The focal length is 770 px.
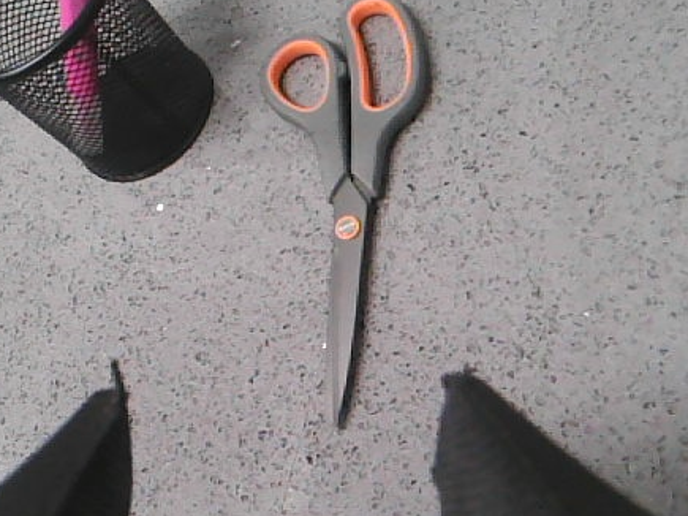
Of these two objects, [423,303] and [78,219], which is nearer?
[423,303]

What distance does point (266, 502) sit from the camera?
29.7cm

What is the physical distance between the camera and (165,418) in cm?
32.5

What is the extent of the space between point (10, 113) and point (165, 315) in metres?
0.182

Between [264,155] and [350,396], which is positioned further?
[264,155]

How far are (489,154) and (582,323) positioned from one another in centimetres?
8.1

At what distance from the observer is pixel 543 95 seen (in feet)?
1.069

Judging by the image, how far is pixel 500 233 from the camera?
30.8 centimetres

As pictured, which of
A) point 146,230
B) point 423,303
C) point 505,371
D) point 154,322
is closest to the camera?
point 505,371

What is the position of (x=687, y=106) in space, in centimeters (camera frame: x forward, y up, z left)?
(30.3, 5.7, -12.9)

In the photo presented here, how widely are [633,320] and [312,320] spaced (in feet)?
0.395

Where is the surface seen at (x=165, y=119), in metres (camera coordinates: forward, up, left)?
(0.360, 0.066, 0.085)

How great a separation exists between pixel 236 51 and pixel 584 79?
17.3cm

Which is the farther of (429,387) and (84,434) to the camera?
(429,387)

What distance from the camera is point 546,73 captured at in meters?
0.329

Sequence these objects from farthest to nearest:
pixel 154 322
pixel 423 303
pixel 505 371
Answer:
pixel 154 322 > pixel 423 303 > pixel 505 371

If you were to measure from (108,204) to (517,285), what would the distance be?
20.7 centimetres

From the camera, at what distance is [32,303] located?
1.231 ft

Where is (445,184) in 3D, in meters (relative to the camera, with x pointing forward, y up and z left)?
(0.325, 0.031, -0.042)

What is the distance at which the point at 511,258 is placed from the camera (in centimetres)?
30.2

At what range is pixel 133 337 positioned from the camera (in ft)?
1.136

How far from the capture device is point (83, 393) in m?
0.344

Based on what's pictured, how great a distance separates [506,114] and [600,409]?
4.93 inches
